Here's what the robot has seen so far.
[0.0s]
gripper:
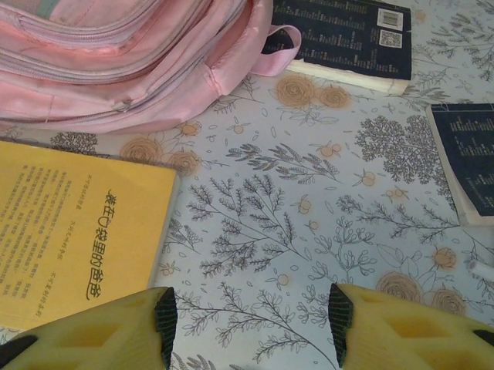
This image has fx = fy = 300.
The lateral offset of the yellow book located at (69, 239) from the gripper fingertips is 14.4 centimetres left.
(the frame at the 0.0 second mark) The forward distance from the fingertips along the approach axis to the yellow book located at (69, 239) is 13.0 centimetres.
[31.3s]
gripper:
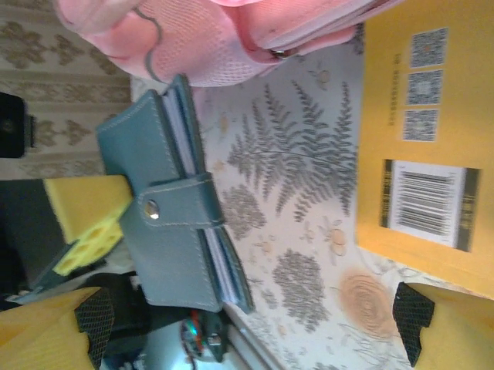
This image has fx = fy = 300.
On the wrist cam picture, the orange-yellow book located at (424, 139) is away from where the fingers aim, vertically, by 3.6 centimetres up.
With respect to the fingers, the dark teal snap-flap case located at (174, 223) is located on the left.
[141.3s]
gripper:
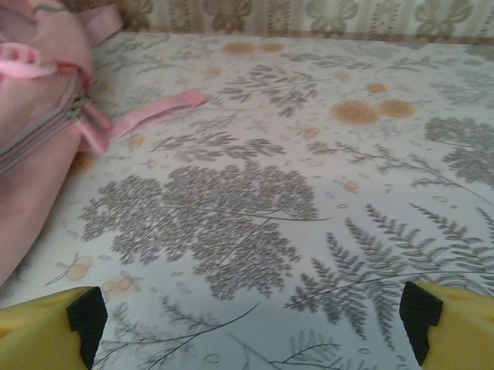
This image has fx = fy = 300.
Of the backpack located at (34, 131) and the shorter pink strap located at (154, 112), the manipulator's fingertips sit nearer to the backpack.
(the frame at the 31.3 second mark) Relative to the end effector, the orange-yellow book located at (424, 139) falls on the right.
